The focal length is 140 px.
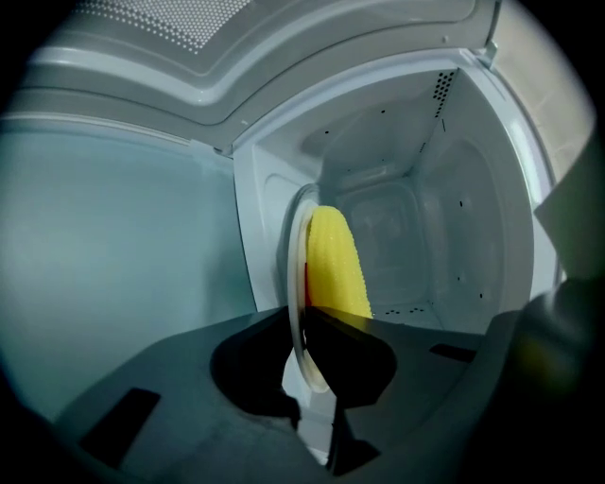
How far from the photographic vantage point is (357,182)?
27.8 centimetres

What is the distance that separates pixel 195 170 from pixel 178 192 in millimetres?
28

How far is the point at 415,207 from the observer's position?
0.250 metres

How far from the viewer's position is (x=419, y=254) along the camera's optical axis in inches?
10.04

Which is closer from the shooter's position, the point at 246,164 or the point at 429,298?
the point at 246,164

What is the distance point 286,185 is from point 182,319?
14.8cm

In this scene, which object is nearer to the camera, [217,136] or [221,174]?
[217,136]

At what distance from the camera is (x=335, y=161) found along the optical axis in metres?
0.195

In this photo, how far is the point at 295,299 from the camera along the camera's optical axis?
0.315 ft

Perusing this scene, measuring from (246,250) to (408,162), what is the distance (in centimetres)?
29.7

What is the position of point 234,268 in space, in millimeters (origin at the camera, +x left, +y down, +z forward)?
(59, 26, 120)

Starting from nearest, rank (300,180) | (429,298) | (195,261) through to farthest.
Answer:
(195,261), (300,180), (429,298)

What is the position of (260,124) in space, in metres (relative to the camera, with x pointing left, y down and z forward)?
(0.034, -0.095, 0.097)

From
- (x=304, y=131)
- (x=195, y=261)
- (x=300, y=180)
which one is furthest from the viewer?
(x=300, y=180)

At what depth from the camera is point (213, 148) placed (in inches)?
4.26

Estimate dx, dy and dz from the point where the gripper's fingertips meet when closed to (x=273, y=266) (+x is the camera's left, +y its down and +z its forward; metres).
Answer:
(0.028, -0.034, -0.007)

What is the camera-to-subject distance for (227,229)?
0.400 feet

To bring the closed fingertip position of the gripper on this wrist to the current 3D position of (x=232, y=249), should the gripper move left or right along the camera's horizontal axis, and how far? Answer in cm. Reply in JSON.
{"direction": "left", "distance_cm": 7.1}

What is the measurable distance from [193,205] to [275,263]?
0.081 m

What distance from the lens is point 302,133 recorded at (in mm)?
116

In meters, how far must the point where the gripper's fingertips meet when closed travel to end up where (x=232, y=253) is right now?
0.082

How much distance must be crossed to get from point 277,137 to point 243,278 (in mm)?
132

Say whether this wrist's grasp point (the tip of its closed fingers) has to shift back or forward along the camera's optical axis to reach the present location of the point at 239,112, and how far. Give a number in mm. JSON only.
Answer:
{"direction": "back", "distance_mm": 29}

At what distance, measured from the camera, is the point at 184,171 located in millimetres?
92

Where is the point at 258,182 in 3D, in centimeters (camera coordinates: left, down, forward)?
(3.4, -4.6, 10.8)

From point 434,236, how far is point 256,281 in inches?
12.49

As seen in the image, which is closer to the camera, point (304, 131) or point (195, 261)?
point (195, 261)
